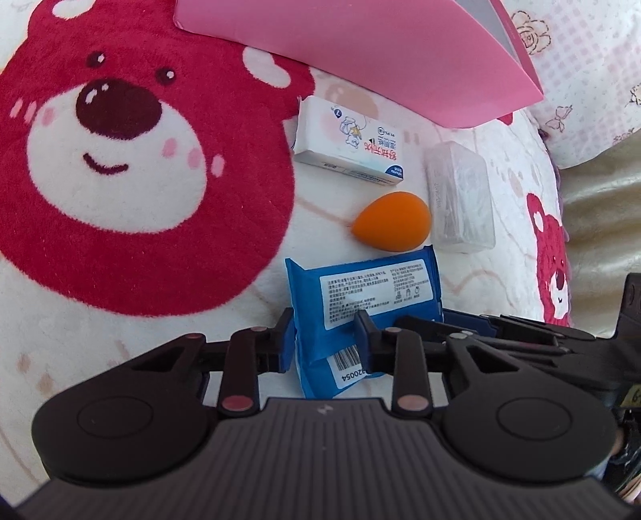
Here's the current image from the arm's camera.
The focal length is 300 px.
Which lies at a shorter distance from the camera: the spot at x=117, y=46 or the spot at x=434, y=148?
A: the spot at x=434, y=148
B: the spot at x=117, y=46
B
Need depth of the spot at x=437, y=98 from the camera.
A: 0.106 m
B: 0.222 m
B
What is the direct line distance between the bear blanket @ x=132, y=224 and the spot at x=117, y=46?
A: 0.123 m
B: 0.061 m
A
Who's closer to the camera, the bear blanket @ x=132, y=224 or the spot at x=280, y=347?
A: the spot at x=280, y=347
B: the bear blanket @ x=132, y=224
A
how far past the spot at x=317, y=127 is the spot at x=418, y=117, depth-wise
A: 0.160 m
B: 0.080 m
B
How far off is the spot at x=480, y=98 from whoever took this picture?
A: 0.210 m
B: 0.438 m
C: 0.916 m
D: 1.915 m
A
